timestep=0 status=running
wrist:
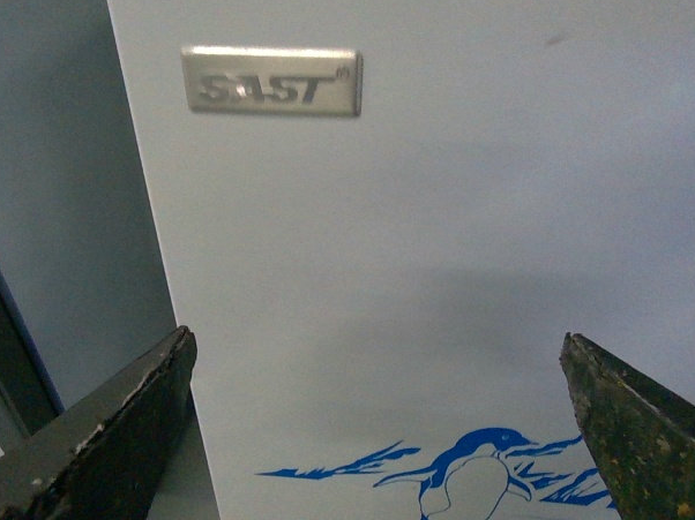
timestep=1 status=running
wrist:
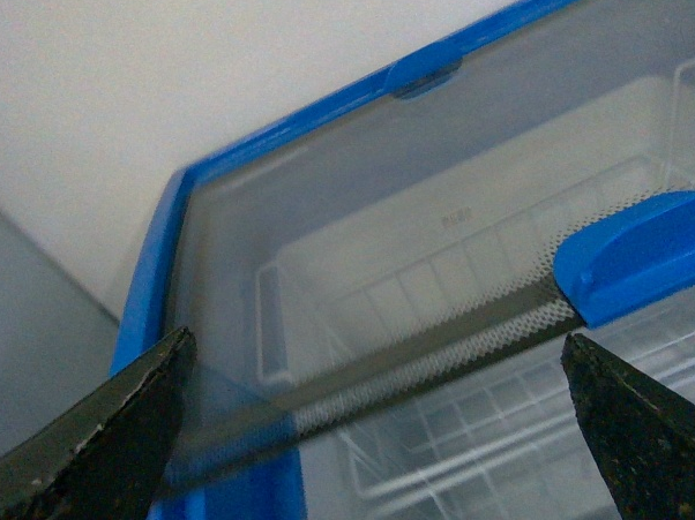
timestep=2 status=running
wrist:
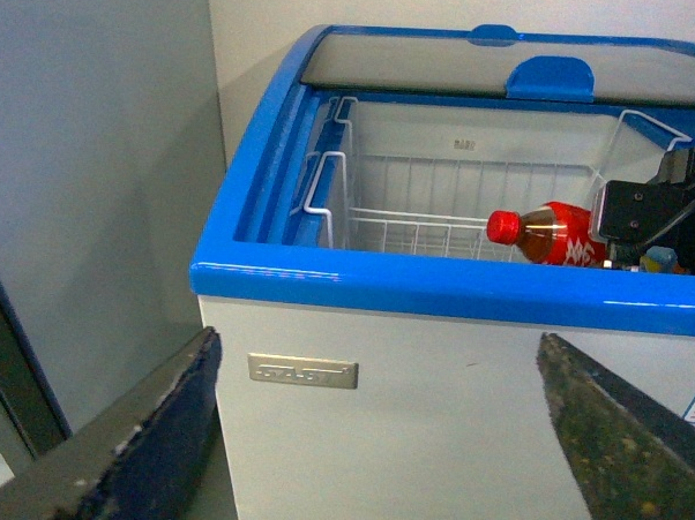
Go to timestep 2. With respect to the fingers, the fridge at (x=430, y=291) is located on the right.
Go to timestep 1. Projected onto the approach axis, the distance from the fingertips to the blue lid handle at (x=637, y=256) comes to 3 inches.
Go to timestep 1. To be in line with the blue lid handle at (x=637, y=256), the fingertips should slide 4 inches right.
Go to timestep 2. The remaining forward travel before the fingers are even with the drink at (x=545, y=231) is 10 inches.
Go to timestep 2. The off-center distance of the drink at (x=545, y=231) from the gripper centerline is 6 inches right.
